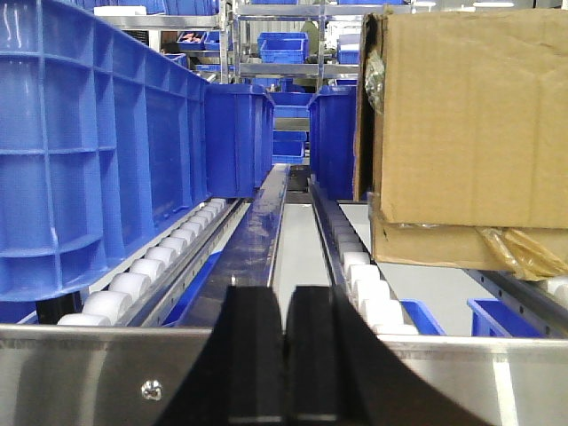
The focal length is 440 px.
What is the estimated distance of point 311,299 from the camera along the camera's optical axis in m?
0.106

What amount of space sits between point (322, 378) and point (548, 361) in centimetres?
18.0

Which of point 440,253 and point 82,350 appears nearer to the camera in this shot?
point 82,350

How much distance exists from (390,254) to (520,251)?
0.095m

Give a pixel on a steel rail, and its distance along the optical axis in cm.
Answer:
(106,374), 19.7 cm

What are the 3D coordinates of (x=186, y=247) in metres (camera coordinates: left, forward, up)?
(0.094, 0.421, -0.046)

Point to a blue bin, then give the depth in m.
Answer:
[80, 143], 0.259 m

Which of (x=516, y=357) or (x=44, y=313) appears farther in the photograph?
(x=44, y=313)

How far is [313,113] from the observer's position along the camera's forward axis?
0.771 metres

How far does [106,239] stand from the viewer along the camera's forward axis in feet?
0.939

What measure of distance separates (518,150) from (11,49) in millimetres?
325

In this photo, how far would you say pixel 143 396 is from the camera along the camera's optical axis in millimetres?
199

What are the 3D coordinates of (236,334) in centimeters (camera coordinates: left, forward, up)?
(1.0, 8.9, -2.7)

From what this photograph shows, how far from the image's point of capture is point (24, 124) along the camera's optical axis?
22.9 cm

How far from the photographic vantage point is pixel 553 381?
209 millimetres

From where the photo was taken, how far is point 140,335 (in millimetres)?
197

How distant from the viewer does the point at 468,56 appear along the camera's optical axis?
317 millimetres

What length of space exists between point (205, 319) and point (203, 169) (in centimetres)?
38.9

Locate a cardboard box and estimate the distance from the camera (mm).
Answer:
(470, 123), 322 mm

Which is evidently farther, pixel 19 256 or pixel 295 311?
pixel 19 256
